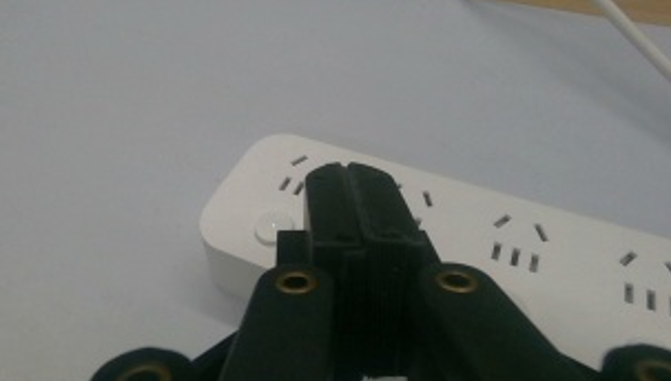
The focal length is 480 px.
Question: Which is the closer of the two, point (559,25) or the power strip at (541,258)?
(A) the power strip at (541,258)
(B) point (559,25)
Answer: A

Question: Tell me the distance from the viewpoint to point (118,182).
(A) 4.7 inches
(B) 9.4 inches
Answer: B

Question: Let me know whether point (656,317) is farther from the camera than 8.2 inches.
(A) No
(B) Yes
Answer: A

Question: From the camera's viewpoint, is point (667,328) closer in than point (512,218)?
(A) No
(B) Yes
Answer: B

Question: quick check: point (94,25) or point (594,328) closer to cam?
(A) point (594,328)
(B) point (94,25)
Answer: A

Question: In the actual world, point (512,218) is how far from the power strip at (541,258)? (Unit: inches)
Answer: 0.7 inches

